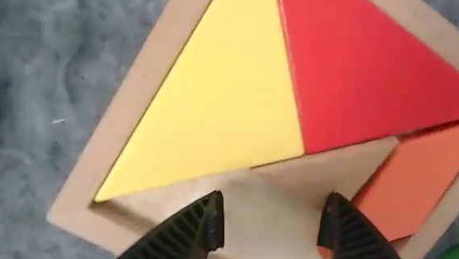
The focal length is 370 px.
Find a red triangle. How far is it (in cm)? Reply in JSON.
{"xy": [370, 82], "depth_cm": 11.8}
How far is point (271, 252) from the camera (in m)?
0.135
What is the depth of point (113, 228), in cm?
12.3
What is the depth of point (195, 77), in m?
0.113
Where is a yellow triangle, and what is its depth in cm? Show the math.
Position in the image: (222, 113)
Endpoints: (171, 69), (302, 148)
Apparent size = sqrt((302 - 171)^2 + (148 - 69)^2) = 153 px
Real size ≈ 4.9 cm
Distance from the camera = focal length * real size / apparent size = 370 * 4.9 / 153 = 11.8 cm
